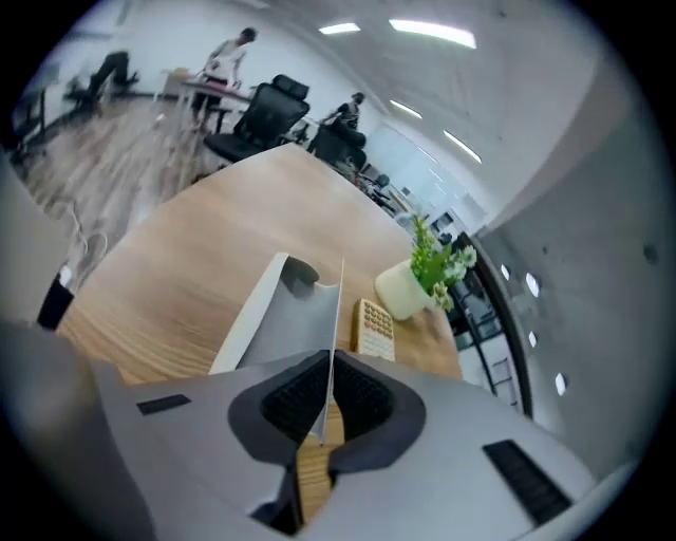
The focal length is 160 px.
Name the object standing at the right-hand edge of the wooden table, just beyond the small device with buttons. It is a green plant in a cream-colored pot.
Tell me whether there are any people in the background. Yes, there are people in the background of the room.
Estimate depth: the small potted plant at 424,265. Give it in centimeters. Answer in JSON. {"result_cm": 21.9}
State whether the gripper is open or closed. Nearly closed, pinching a thin sheet
